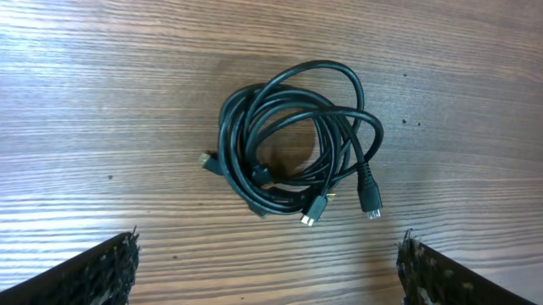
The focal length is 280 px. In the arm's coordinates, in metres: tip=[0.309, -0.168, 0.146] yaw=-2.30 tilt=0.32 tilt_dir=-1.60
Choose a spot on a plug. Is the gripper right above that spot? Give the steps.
Plug: at (368, 189)
Going straight down, the gripper lands at: (231, 159)
Error right in the picture ≈ 0.099 m
Error up in the picture ≈ -0.020 m
Picture right, in the arm's axes = (cos(yaw), sin(yaw)) = (cos(-2.30), sin(-2.30)) = (-0.666, -0.746)
Picture up, in the arm's axes = (-sin(yaw), cos(yaw)) = (0.746, -0.666)
Move = error right × picture right + error up × picture up = 0.099 × (-0.666, -0.746) + (-0.020) × (0.746, -0.666) = (-0.081, -0.061) m
Goal = tip + move = (0.309, -0.168) + (-0.081, -0.061) = (0.228, -0.229) m
Distance to move = √((-0.081)² + (-0.061)²) = 0.101 m
Lined up (within 0.02 m)? 0.101 ≥ 0.02, so no
